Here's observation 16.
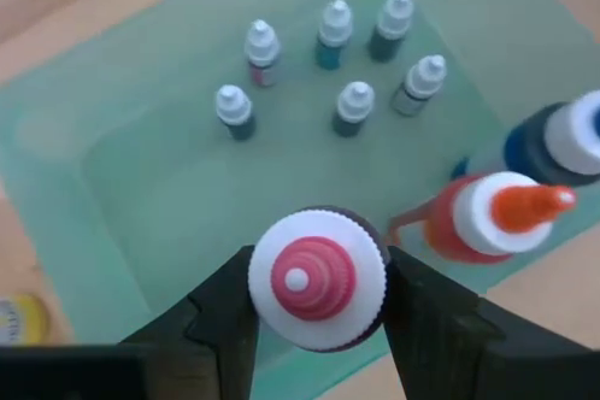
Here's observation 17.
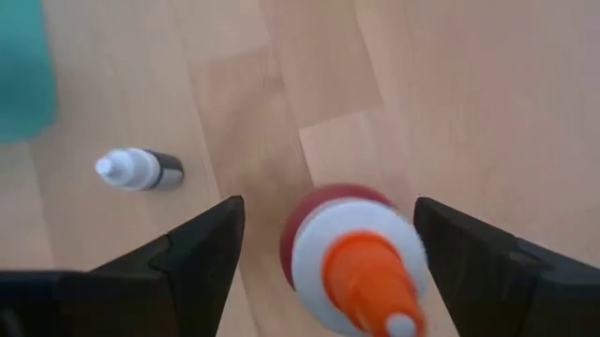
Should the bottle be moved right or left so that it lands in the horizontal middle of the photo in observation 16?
Left.
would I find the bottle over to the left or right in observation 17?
Left.
